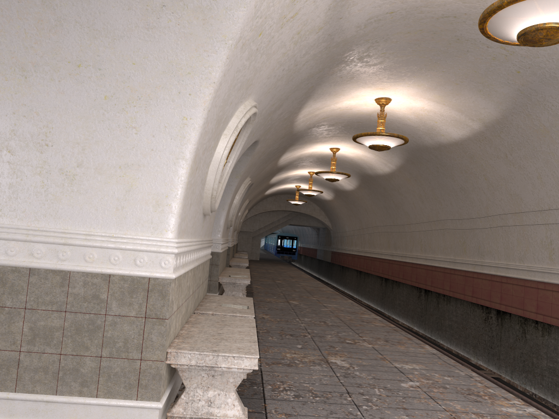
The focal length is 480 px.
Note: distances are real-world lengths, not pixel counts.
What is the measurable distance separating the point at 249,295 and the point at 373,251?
9.52 metres

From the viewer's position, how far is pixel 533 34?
3871mm

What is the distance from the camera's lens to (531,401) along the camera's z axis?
7303 mm

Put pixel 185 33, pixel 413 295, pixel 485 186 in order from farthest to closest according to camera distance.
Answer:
pixel 413 295
pixel 485 186
pixel 185 33

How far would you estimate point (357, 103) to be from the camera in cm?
905

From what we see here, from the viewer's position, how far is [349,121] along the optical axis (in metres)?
10.5

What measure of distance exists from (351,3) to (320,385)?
3538 millimetres

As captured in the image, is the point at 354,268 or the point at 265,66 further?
the point at 354,268

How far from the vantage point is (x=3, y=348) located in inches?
119

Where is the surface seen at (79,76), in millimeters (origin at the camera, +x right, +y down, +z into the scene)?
(-1233, -821, 2991)

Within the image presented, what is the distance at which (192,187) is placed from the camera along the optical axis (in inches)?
140

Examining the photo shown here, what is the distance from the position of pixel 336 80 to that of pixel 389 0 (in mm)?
2394

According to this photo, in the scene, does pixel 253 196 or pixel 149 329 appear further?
pixel 253 196

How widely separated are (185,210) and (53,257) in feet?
2.96

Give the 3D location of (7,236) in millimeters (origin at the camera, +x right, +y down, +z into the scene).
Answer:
(-1714, 171, 3056)

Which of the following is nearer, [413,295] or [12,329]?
[12,329]

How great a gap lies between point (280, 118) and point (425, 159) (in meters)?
4.92

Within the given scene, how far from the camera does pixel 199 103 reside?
3.06m

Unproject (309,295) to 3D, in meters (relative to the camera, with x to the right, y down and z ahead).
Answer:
(0.75, 2.14, 12.05)

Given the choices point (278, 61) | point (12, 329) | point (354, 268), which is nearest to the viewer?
point (12, 329)

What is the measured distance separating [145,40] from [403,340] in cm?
566

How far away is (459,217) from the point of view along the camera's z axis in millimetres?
11386

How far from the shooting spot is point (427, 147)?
10633 millimetres
